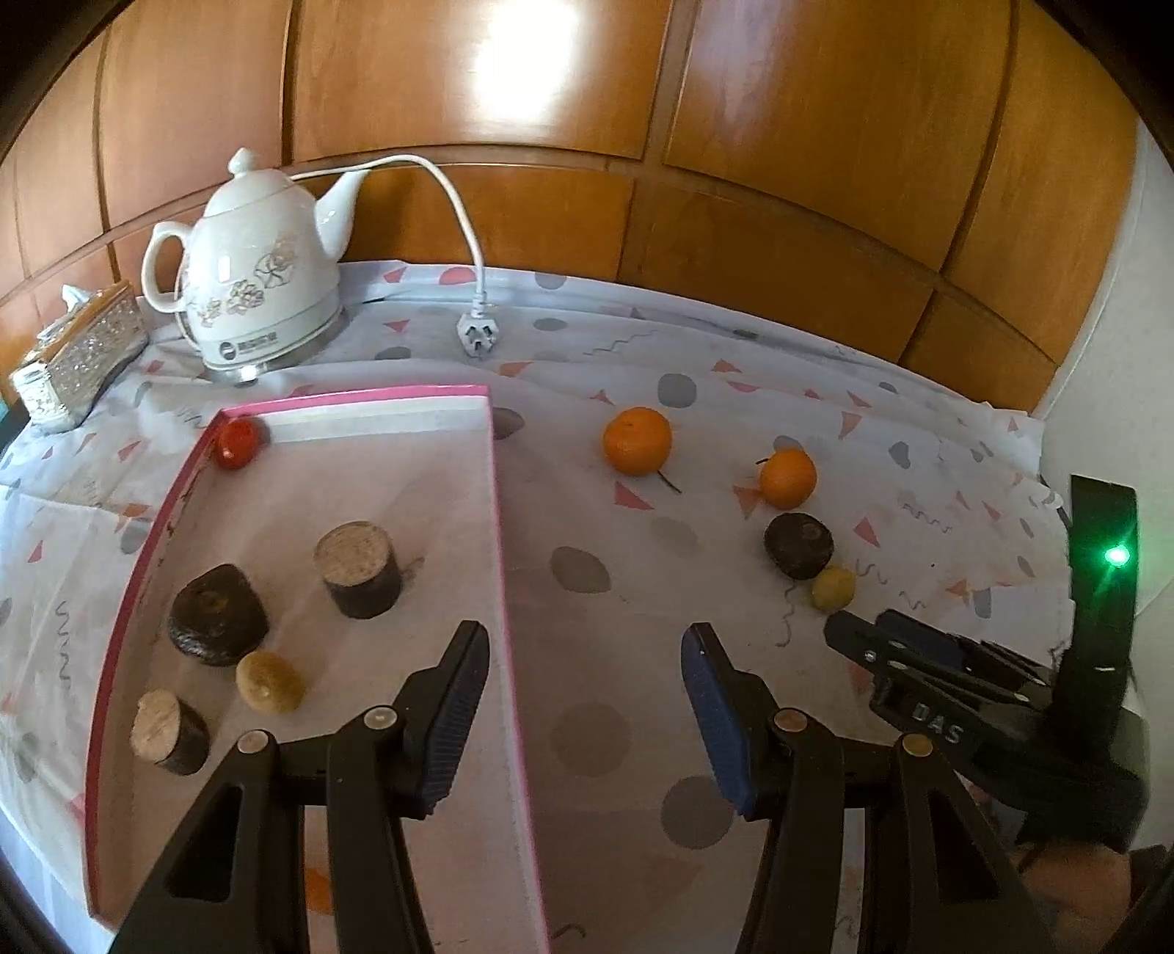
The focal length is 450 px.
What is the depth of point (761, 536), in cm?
25.2
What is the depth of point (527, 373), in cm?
30.8
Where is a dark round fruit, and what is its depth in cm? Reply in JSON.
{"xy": [797, 541], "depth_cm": 22.8}
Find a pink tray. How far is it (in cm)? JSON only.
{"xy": [401, 459], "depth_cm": 24.1}
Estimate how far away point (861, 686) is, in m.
0.189
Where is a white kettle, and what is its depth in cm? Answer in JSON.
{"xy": [258, 273], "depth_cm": 23.6}
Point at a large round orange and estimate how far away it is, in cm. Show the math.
Position in the image: (637, 439)
Edge pixels: (602, 441), (671, 441)
Size in pixels = 671 - 602 = 69 px
Real size ≈ 4.0 cm
Distance = focal length * real size / size in pixels = 450 * 4.0 / 69 = 26.1 cm
